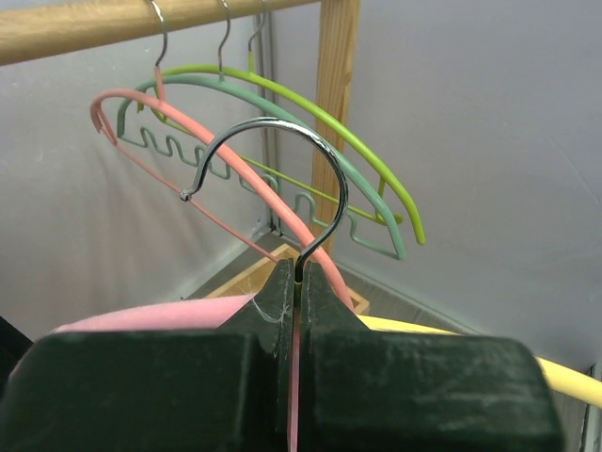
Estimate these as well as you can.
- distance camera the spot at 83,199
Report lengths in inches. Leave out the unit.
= 21
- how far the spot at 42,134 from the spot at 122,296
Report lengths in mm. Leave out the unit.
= 322
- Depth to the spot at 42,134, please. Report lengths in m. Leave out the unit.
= 0.46
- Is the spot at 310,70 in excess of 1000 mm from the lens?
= No.
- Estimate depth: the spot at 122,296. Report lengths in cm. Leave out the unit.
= 67
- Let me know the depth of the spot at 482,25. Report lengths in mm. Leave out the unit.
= 491
